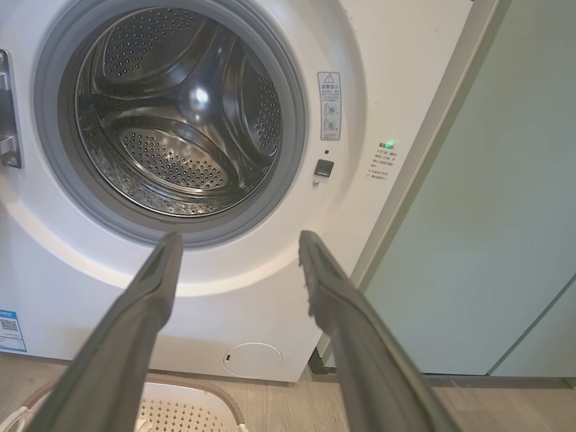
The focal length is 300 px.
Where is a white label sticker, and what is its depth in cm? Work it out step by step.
Position in the image: (327, 77)
Edge pixels: (328, 72), (332, 139)
Apparent size = √((332 − 328)² + (139 − 72)²) = 67 px
True size ≈ 8.0 cm
Distance from the camera = focal length × true size / apparent size = 300 × 8.0 / 67 = 35.8 cm
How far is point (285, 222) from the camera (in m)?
0.444
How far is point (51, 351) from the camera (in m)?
0.543
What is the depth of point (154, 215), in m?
0.486
